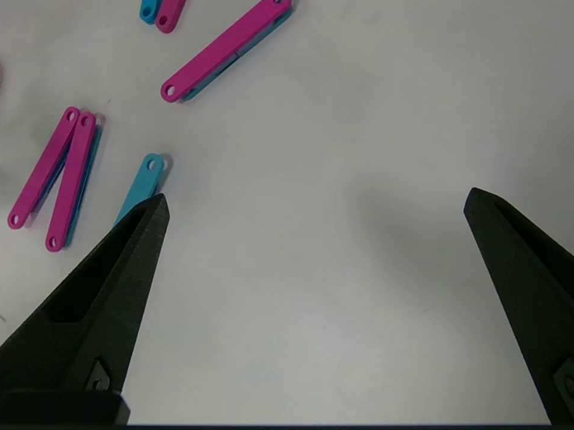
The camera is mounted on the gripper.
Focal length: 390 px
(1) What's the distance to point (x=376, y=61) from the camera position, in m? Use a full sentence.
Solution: Relative to the camera, point (x=376, y=61) sits at a depth of 0.278 m.
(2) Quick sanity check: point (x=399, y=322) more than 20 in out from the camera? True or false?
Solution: false
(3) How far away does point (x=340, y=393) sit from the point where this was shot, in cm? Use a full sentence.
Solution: Seen from the camera, point (x=340, y=393) lies at a depth of 25.0 cm.
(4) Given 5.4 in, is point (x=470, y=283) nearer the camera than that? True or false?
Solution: false
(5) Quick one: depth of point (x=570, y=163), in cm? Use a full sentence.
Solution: In camera coordinates, point (x=570, y=163) has a depth of 22.8 cm.
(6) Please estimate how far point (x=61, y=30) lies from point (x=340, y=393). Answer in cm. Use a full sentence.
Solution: Measured point to point, point (x=61, y=30) and point (x=340, y=393) are 43.2 cm apart.
